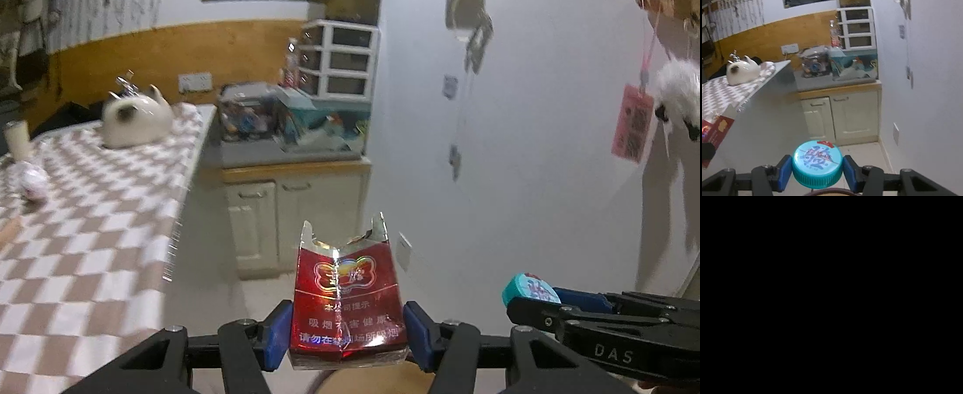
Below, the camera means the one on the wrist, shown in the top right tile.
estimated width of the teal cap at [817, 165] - 3.9 cm
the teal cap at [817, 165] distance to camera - 12.8 cm
